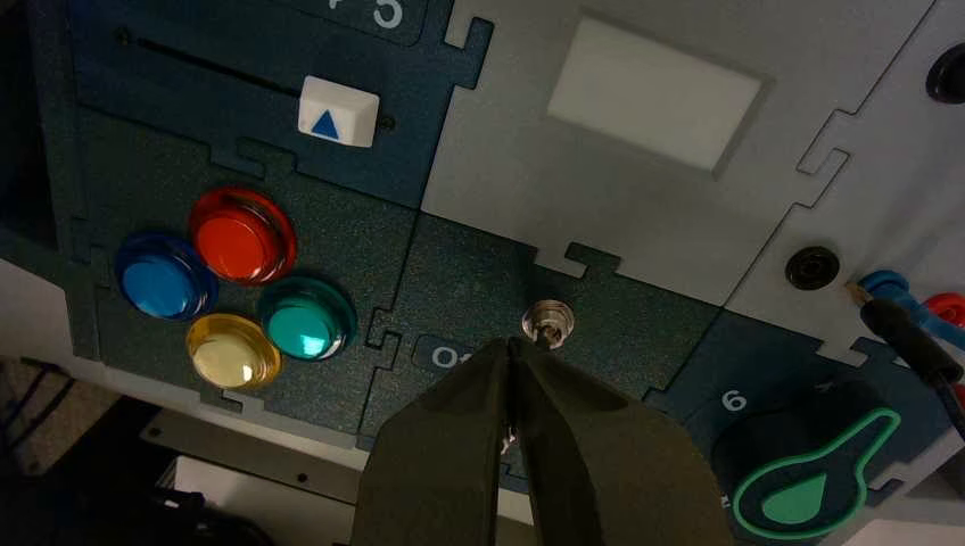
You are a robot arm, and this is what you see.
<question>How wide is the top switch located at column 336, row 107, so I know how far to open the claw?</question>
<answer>Approximately 0.019 m.</answer>
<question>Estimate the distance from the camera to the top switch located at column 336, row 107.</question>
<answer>Approximately 0.125 m.</answer>
